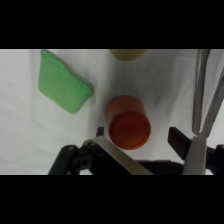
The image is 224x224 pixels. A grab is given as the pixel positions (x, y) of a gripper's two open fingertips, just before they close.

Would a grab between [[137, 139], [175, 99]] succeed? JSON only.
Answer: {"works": false, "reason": "finger_hits_object"}

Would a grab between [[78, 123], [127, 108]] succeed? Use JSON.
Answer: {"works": false, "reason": "finger_hits_object"}

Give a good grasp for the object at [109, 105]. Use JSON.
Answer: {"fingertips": [[102, 127], [151, 112]]}

